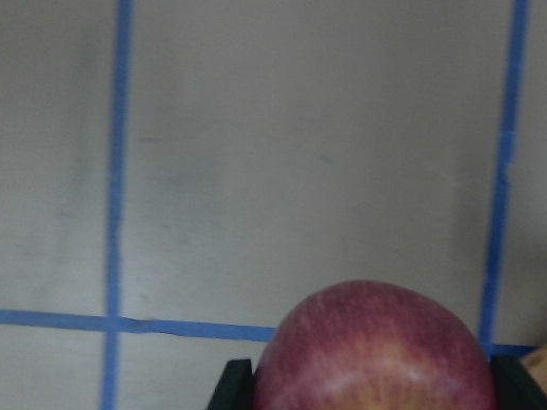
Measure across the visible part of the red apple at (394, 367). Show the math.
Real size ≈ 6.9 cm
Edges: (257, 367), (488, 367)
Size in pixels = 488 - 257 = 231 px
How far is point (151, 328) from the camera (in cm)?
31.5
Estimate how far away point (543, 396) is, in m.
0.12
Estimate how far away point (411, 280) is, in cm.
30.7
